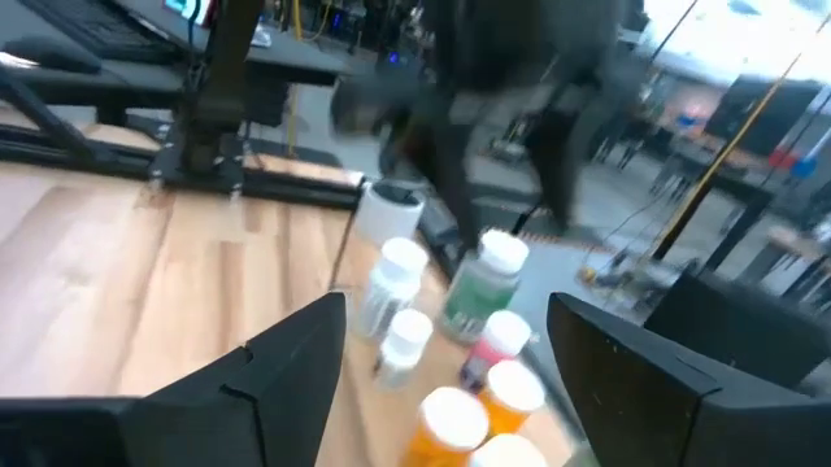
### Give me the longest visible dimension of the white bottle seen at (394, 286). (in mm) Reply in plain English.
around 104 mm

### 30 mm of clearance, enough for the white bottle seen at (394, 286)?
No.

